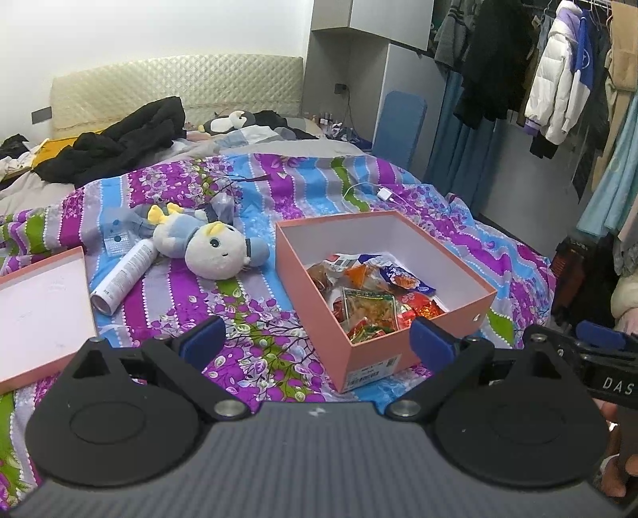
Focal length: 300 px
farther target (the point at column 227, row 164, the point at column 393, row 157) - The point at column 393, row 157
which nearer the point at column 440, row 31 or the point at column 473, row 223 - The point at column 473, row 223
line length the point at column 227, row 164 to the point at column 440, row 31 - 1.47 m
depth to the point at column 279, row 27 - 1.75 m
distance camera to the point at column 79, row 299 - 0.47 m
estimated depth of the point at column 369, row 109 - 2.08 m
